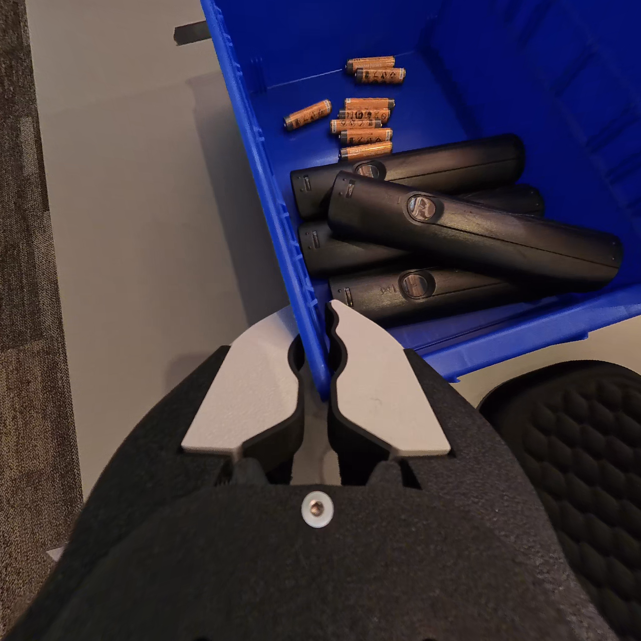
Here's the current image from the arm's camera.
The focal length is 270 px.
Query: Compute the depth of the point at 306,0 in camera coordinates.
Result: Somewhere near 0.188 metres.
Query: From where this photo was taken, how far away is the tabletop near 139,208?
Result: 0.218 metres, roughly.
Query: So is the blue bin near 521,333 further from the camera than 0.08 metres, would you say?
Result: Yes.
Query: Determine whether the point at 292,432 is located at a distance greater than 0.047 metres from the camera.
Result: Yes.
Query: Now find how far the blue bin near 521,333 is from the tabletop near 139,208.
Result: Looks like 0.280 metres.
